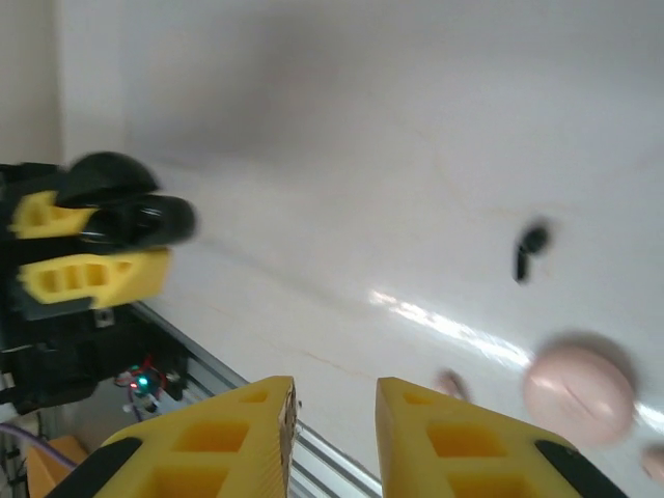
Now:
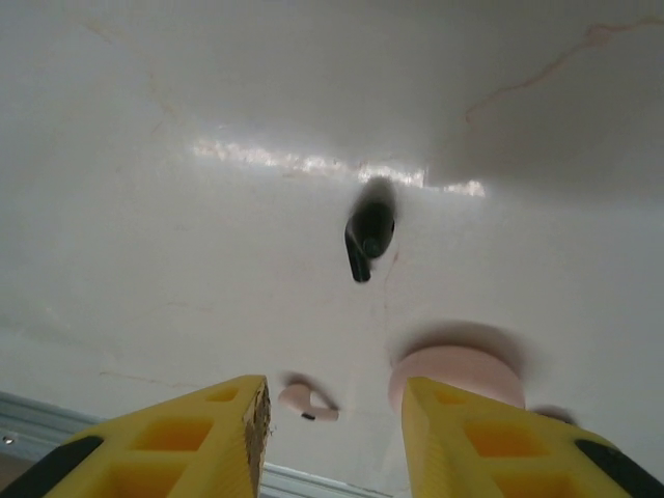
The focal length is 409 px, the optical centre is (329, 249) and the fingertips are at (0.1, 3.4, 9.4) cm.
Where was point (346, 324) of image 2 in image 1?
[503, 322]
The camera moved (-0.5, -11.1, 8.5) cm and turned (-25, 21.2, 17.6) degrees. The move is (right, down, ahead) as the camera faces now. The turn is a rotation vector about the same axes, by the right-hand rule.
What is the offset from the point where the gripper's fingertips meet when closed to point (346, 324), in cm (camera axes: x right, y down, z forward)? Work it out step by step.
Same point in image 1: (503, 322)
Lens distortion: small
Corrected for the turn = (503, 322) rotated by (25, -21.2, -17.6) degrees = (331, 111)
Shift in y = 111 - 324 = -213 px
Pixels from centre = 111 - 249 = -138 px
Depth = (focal length * move down - pixels from centre * move ahead) / shift = (409 * (-11.1) - (-138) * 8.5) / (-213) = (-4539.9 - (-1173)) / (-213) = -3366.9 / (-213) = 15.8 cm
Right of the camera = (x - centre x) * depth / focal length = (346 - 329) * 15.8 / 409 = 0.7 cm
Down from the camera = (y - centre y) * depth / focal length = (324 - 249) * 15.8 / 409 = 2.9 cm
Offset = (right, down, depth) - fingertips = (0.7, 2.9, 15.8) - (0.1, 3.4, 9.4) = (0.6, -0.5, 6.4) cm
Is that point where the fingertips would close? no
